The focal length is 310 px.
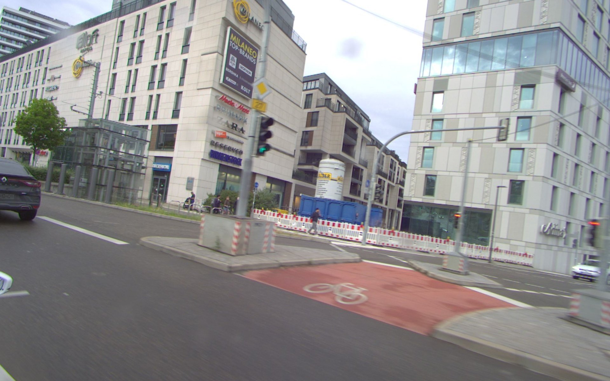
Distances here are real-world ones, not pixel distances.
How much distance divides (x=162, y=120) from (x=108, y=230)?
27.0 m

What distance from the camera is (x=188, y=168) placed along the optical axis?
97.4ft

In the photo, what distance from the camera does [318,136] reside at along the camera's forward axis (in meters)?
48.7

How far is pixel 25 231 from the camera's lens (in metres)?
7.40

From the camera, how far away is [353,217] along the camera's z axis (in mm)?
21051

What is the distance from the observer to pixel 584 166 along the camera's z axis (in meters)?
32.4

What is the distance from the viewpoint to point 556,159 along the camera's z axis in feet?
96.5

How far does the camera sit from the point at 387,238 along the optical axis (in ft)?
62.0

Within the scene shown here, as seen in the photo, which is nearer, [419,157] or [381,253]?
[381,253]

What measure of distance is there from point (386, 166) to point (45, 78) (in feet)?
224

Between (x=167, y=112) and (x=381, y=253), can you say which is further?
(x=167, y=112)

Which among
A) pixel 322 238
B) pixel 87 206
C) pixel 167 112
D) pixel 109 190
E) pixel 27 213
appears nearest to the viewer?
pixel 27 213

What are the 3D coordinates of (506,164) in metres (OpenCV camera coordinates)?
(18.75, -3.11, 29.37)

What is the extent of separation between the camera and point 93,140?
62.6 ft

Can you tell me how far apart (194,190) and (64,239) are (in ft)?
73.4

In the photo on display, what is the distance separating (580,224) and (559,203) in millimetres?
5603

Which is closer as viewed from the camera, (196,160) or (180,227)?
(180,227)

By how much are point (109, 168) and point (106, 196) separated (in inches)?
142

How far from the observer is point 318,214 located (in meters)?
22.6

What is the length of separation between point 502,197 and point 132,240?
31.2 meters

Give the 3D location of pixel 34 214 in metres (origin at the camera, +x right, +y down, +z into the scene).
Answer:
(-6.67, 0.36, 7.70)

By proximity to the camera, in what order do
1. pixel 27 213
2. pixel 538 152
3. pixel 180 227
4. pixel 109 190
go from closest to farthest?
1. pixel 27 213
2. pixel 180 227
3. pixel 109 190
4. pixel 538 152

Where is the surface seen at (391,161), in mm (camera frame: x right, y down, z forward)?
(21256, -9055, 78608)
